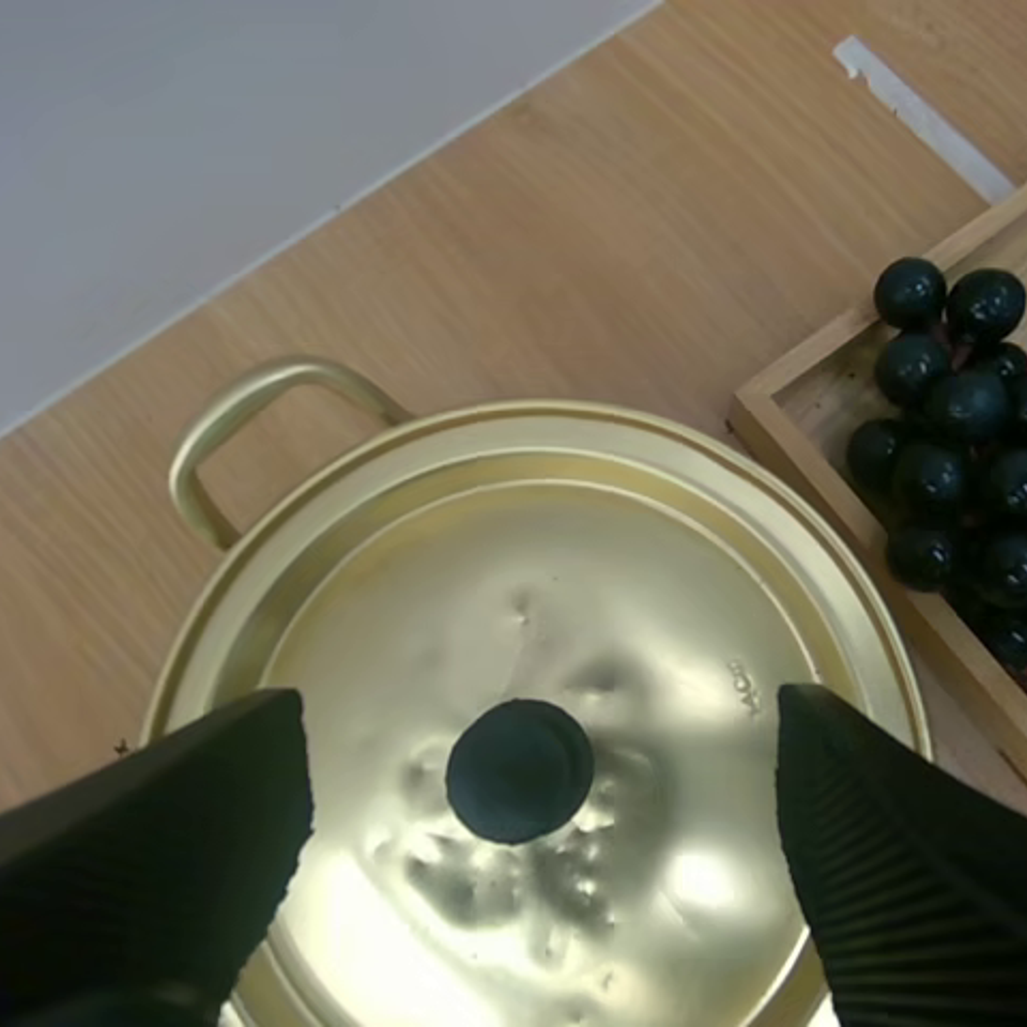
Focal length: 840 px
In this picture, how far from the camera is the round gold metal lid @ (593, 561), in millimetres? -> Approximately 192 millimetres
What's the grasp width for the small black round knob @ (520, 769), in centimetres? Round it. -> Approximately 3 centimetres
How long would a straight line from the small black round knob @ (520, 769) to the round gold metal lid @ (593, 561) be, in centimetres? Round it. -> Approximately 5 centimetres
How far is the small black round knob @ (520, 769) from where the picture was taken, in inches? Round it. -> Approximately 6 inches
